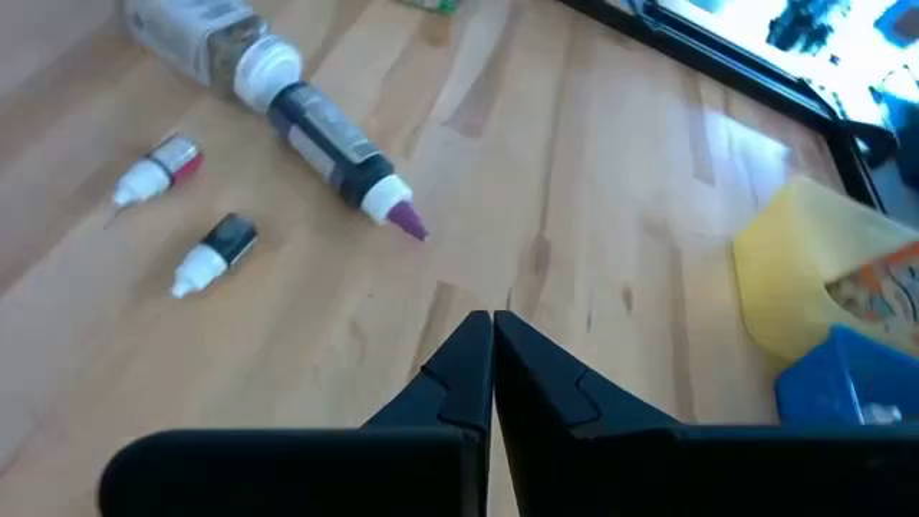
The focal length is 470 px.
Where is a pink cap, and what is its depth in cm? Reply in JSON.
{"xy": [404, 216], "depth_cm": 26.6}
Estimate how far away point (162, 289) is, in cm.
22.2
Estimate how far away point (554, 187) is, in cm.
35.5
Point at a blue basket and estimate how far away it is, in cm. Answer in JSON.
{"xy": [882, 382], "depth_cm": 30.7}
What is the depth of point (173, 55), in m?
0.283
